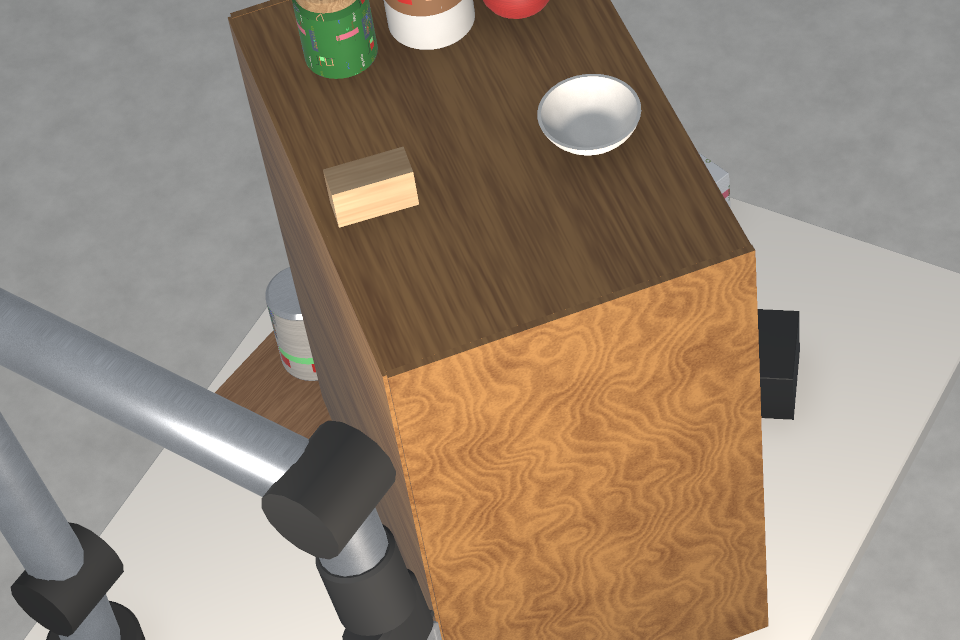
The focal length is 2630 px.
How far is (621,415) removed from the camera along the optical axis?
85.51 inches

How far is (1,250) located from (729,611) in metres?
1.756

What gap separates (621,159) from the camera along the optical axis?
214.8 cm

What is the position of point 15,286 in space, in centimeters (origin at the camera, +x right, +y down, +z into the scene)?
(-68.0, -4.9, 384.5)

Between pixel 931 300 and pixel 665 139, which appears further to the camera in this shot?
pixel 931 300

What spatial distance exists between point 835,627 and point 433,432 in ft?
4.479

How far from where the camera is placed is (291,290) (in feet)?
8.805

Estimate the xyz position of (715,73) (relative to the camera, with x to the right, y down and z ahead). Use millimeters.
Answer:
(356, -372, 3966)

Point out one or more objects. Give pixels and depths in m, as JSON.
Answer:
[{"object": "bowl", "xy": [589, 113], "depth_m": 2.178}]

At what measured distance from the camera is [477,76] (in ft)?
7.296

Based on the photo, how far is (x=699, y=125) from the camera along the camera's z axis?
3903mm

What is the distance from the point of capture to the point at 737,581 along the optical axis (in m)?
2.425

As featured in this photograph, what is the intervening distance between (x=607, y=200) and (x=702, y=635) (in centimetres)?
53.9

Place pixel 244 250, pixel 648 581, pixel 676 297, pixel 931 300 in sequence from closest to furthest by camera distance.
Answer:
pixel 676 297 < pixel 648 581 < pixel 931 300 < pixel 244 250

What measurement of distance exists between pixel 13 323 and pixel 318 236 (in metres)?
0.259

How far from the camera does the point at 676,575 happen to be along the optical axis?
2.381m

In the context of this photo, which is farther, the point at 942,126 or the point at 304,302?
the point at 942,126

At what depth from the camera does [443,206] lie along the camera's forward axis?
84.09 inches
